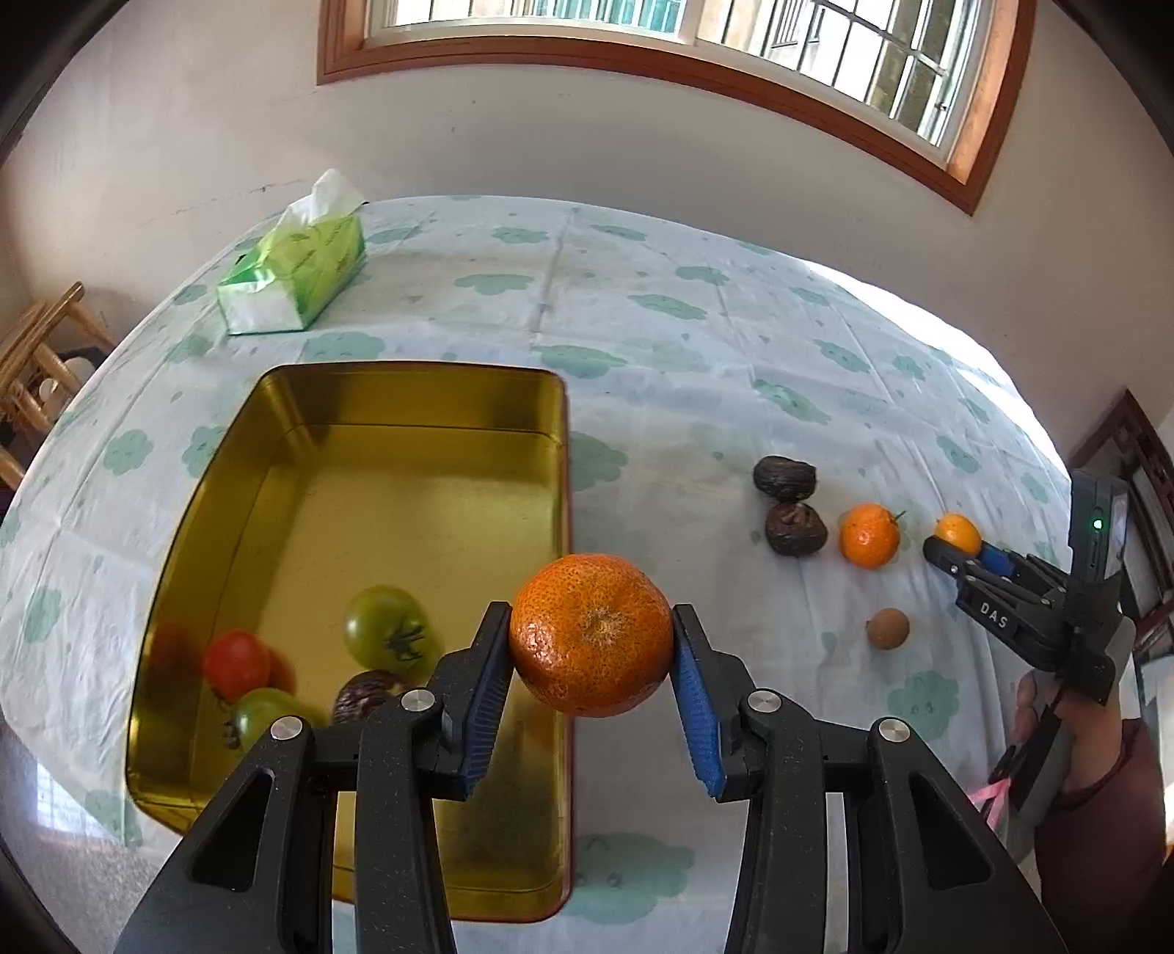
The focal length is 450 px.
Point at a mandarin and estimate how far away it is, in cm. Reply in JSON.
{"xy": [591, 635], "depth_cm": 9.7}
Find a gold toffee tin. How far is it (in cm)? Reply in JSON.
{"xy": [441, 470], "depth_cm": 23.5}
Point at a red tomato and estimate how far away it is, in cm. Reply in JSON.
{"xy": [237, 665], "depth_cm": 13.4}
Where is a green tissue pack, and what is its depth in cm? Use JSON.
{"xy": [294, 276], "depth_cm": 26.5}
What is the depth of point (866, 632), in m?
0.213
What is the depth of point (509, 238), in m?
0.428
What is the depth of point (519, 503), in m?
0.231
